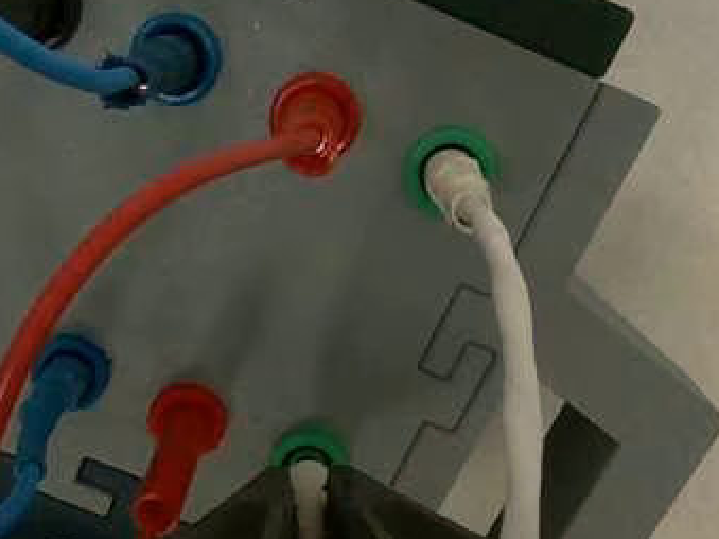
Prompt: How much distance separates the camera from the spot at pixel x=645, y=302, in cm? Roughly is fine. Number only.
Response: 23

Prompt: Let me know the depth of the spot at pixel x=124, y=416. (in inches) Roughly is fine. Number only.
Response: 6

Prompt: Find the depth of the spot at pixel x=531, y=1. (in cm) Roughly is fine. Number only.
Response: 13

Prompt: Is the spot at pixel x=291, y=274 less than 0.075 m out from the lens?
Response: No.

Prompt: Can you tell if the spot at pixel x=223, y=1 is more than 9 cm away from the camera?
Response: Yes.

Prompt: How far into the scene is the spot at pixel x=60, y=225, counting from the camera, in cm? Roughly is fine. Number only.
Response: 13

